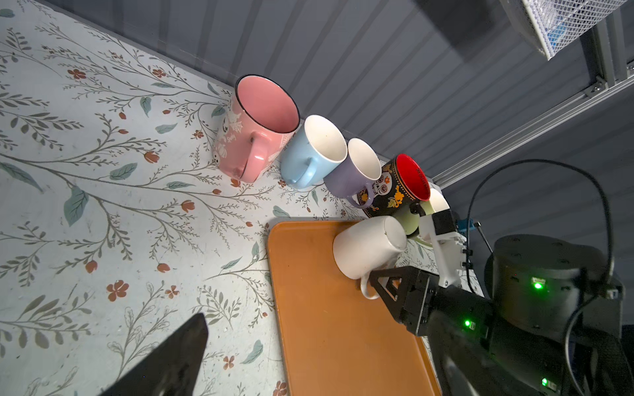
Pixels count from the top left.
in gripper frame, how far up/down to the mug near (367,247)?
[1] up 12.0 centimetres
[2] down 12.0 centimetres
[2]
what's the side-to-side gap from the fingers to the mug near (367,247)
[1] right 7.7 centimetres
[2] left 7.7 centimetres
[1]
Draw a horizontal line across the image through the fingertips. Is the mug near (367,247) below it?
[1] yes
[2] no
[2]
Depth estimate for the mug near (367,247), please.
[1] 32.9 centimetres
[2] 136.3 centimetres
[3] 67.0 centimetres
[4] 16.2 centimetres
[1]
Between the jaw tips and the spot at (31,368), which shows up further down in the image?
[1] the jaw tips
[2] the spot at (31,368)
[2]
